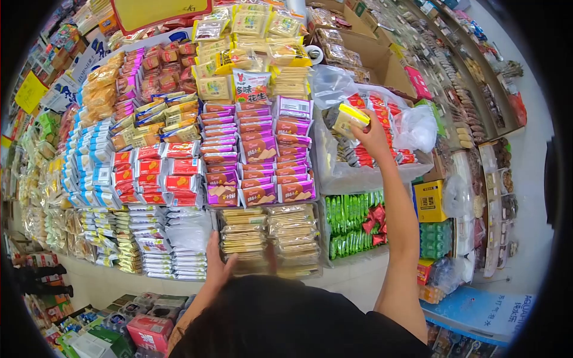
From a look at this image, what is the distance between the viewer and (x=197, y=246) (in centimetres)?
46.9

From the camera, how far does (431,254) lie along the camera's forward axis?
1.077m

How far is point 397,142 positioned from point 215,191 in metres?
0.586

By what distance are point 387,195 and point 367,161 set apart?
220 millimetres

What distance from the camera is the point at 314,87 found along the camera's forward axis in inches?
19.16

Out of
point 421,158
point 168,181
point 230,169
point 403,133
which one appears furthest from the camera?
point 421,158

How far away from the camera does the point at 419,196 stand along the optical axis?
1.248 metres

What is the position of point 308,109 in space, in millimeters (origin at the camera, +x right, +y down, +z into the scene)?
(72, -182, 420)

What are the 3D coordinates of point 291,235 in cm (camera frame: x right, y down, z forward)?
(3.5, 14.5, 49.3)

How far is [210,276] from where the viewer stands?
1.335 feet

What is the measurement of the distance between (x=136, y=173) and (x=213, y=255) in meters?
0.288

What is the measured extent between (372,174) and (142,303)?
172.6 centimetres

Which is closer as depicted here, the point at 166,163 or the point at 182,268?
the point at 166,163

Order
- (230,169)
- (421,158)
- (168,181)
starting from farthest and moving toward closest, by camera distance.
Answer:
(421,158)
(230,169)
(168,181)

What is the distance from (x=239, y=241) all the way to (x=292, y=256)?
15.1 centimetres

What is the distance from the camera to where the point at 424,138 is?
472 mm

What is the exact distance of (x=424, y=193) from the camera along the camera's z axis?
1169 millimetres

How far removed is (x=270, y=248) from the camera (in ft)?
1.757

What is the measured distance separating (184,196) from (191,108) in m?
0.223

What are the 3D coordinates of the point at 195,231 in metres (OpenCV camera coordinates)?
(-0.226, 0.130, 0.450)

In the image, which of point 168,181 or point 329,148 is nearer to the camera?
point 168,181

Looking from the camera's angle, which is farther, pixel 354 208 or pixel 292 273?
pixel 354 208

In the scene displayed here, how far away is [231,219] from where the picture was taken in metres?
0.477
